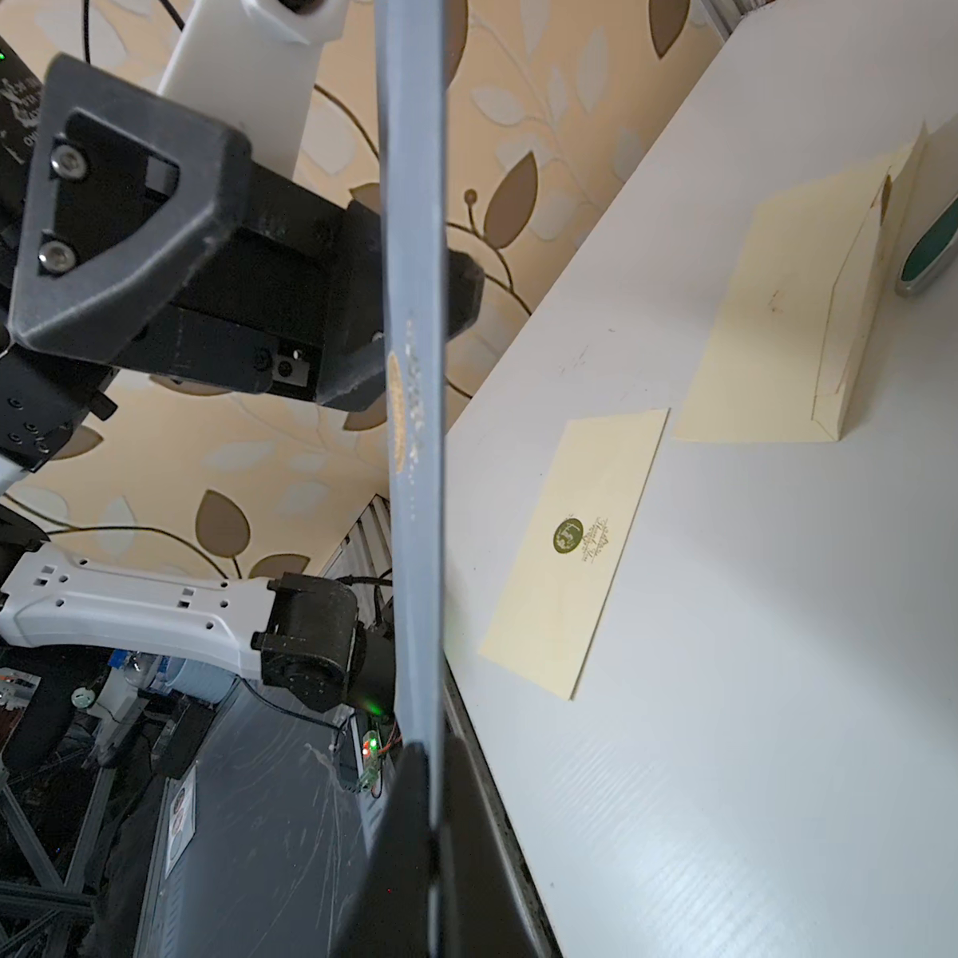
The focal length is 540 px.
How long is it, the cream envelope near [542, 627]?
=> about 21.6 cm
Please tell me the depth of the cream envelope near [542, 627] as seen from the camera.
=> about 41.7 cm
